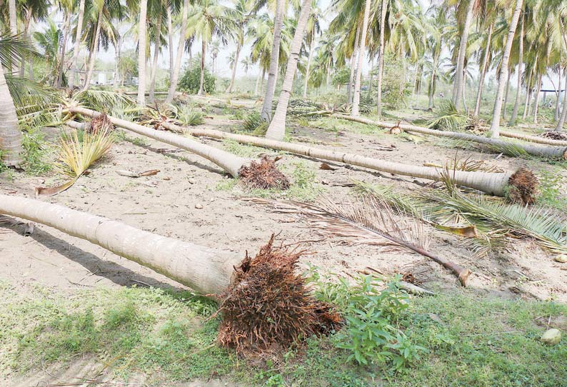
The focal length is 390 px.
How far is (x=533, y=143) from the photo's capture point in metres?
13.0

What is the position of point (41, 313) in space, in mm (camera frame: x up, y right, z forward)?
(-912, -1831, 2939)

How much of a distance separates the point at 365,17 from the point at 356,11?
3.74 metres

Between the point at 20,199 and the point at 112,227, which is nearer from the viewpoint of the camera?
the point at 112,227

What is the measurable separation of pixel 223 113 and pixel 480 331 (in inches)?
637

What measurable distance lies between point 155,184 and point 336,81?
3309 cm

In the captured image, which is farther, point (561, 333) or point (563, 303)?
point (563, 303)

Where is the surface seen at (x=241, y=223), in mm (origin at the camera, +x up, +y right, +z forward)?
(-374, -536, 4891)

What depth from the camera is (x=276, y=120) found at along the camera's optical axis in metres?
10.4

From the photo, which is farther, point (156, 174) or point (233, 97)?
point (233, 97)

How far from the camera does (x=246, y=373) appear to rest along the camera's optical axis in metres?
2.40

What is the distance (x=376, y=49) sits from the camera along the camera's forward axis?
993 inches

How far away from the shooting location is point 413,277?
358cm

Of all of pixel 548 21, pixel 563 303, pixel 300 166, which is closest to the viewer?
pixel 563 303

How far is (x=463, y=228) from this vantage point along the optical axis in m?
4.41

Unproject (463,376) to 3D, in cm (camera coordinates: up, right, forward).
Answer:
(-108, 106, 229)

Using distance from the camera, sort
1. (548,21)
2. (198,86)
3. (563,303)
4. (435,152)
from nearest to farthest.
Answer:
(563,303) < (435,152) < (548,21) < (198,86)

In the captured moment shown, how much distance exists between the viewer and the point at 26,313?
2.96 meters

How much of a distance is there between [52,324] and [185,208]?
2.67 metres

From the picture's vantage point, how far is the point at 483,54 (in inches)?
1185

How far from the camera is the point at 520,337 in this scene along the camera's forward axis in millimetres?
2582

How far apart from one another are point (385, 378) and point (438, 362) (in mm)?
371

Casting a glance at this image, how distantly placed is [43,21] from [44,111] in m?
22.0
